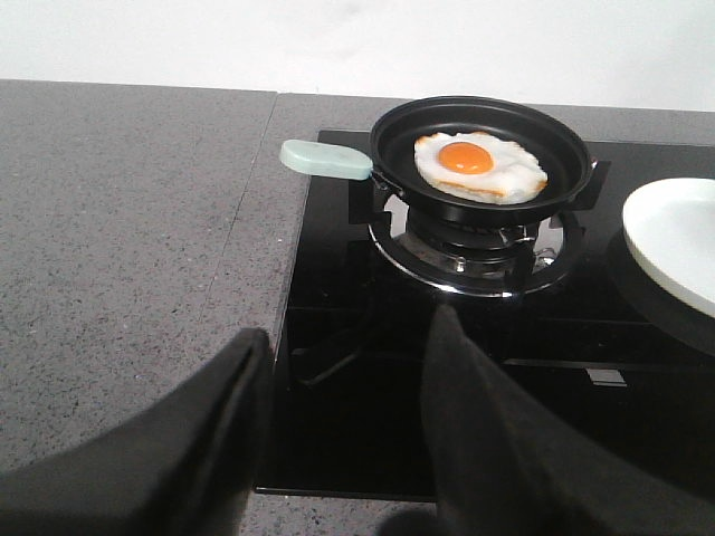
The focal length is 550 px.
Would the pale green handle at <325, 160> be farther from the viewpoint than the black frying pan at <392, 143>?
no
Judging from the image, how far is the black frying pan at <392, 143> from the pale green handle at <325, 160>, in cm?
11.5
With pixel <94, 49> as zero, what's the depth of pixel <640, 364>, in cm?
-30.6
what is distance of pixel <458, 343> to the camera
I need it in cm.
11.2
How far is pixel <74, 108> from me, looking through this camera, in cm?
64.4
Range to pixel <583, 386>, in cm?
35.1
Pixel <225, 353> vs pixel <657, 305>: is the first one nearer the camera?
yes
